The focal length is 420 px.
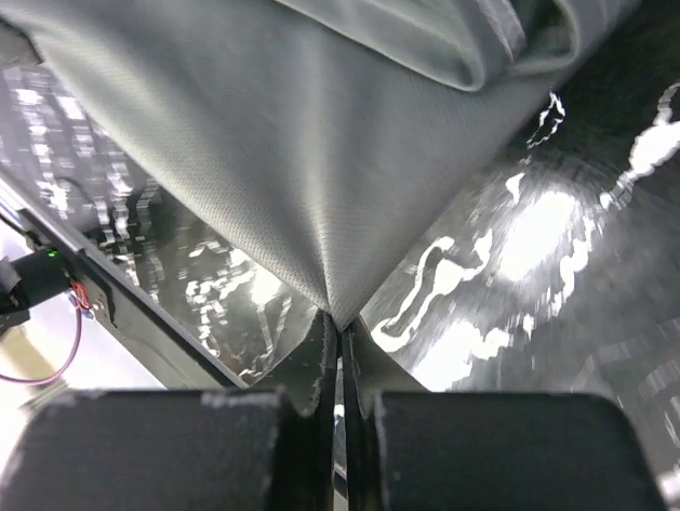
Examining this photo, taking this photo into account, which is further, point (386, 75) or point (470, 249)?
point (470, 249)

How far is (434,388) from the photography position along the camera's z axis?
26.9 cm

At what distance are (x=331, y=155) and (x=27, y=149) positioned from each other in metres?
0.510

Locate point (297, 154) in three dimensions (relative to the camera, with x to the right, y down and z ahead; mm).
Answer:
(-14, -33, 138)

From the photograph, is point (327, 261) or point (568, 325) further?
point (568, 325)

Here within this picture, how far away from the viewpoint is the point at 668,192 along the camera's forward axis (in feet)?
0.498

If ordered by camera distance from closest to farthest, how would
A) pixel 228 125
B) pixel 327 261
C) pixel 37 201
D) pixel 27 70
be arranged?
pixel 327 261
pixel 228 125
pixel 27 70
pixel 37 201

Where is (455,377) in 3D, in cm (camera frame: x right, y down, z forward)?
(7.0, 7.4, 25.4)

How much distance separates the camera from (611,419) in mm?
32

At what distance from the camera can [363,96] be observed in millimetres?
146

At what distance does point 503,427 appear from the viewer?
32 mm

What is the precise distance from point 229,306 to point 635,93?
0.322 m

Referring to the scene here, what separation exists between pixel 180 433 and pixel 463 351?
0.230m

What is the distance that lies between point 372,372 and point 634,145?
13.6 cm

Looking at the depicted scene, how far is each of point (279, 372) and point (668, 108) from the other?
155 millimetres

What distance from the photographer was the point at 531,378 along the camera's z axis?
0.729ft

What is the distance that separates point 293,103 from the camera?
0.486 feet

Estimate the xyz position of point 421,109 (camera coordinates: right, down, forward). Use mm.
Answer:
(27, -49, 143)

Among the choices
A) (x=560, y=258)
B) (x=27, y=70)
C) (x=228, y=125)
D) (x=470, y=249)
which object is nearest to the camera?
(x=228, y=125)

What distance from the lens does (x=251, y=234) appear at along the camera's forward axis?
0.129 metres

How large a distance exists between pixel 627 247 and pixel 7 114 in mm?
598

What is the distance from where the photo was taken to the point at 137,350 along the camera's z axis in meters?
0.560

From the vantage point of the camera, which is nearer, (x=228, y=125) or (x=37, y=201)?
(x=228, y=125)
